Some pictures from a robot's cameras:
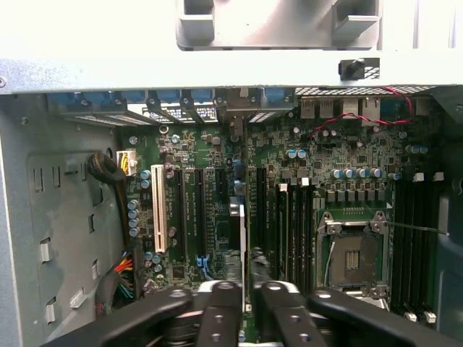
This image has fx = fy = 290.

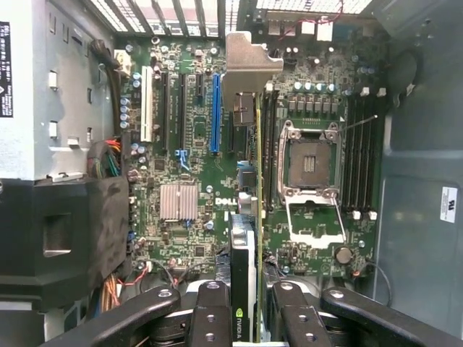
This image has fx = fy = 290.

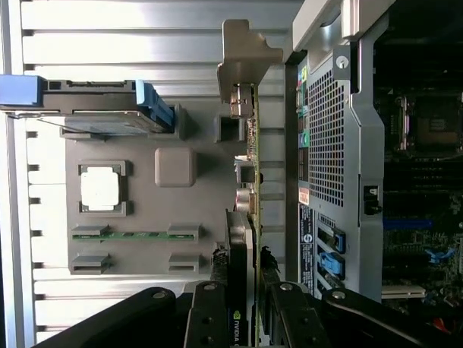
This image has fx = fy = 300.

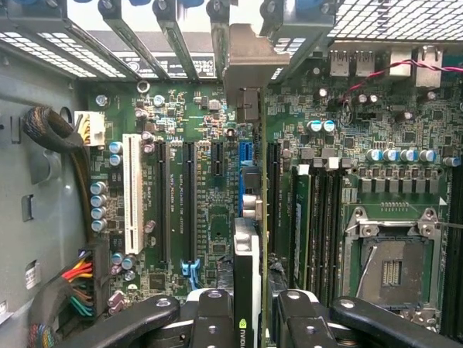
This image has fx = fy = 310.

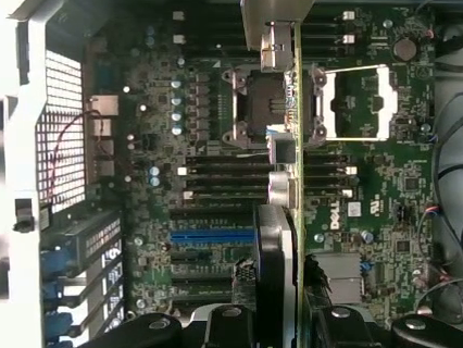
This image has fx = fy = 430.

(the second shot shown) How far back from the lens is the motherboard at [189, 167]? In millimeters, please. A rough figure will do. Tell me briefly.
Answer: It's about 347 mm away.
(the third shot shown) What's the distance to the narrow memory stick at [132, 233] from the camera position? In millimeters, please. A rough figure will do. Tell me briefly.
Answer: Estimated at 344 mm.
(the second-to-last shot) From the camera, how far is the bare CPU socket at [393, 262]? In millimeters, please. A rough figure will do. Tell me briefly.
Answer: About 235 mm.
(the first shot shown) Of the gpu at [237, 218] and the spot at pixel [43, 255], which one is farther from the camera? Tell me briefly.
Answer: My answer is the gpu at [237, 218].
